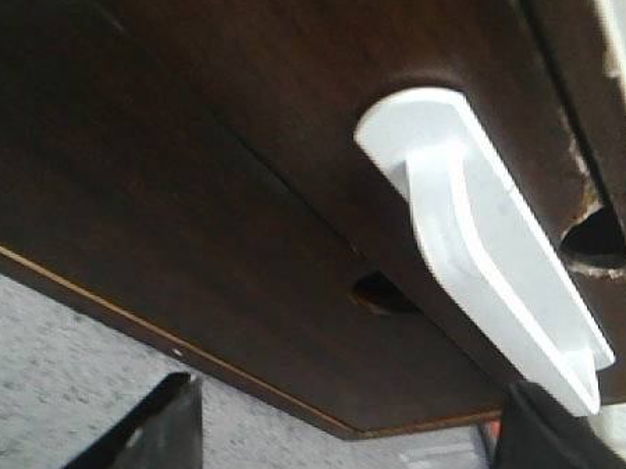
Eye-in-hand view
farther target (the surface at (178, 324), the surface at (64, 18)): surface at (178, 324)
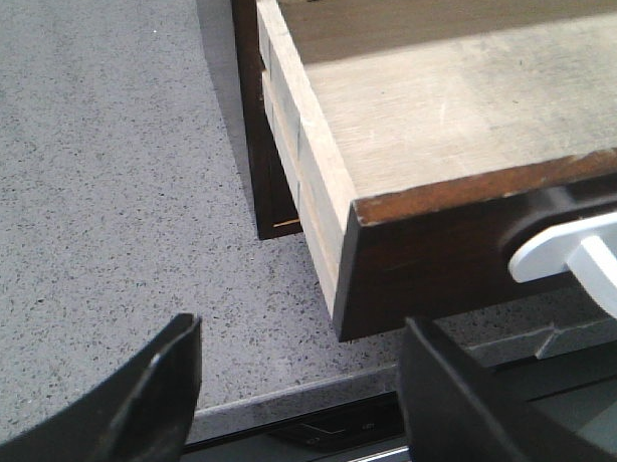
farther target (the surface at (332, 140), the surface at (467, 384)): surface at (332, 140)
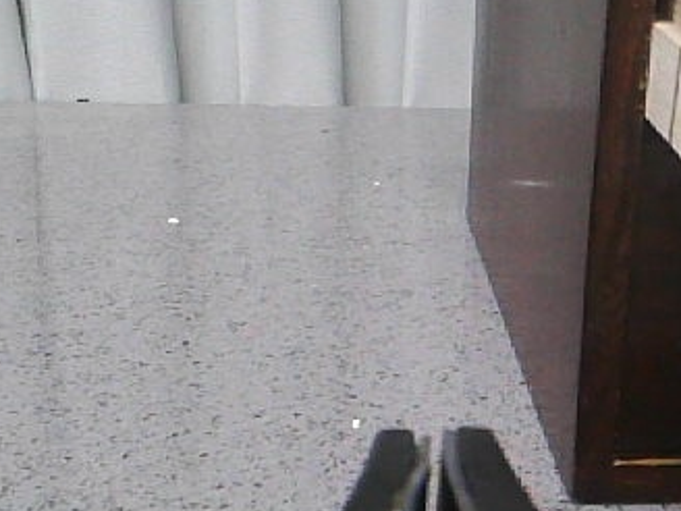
farther target (the surface at (619, 395), the surface at (461, 472)): surface at (619, 395)
